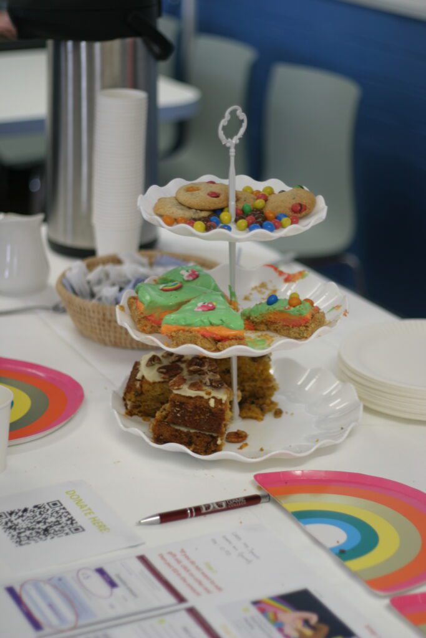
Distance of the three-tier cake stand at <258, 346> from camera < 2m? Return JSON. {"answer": true}
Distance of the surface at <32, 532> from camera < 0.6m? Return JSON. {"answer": false}
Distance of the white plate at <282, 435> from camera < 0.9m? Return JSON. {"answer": false}
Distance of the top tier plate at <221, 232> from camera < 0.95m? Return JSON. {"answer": false}
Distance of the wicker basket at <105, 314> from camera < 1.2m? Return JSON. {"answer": false}
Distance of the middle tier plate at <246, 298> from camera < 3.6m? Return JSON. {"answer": true}
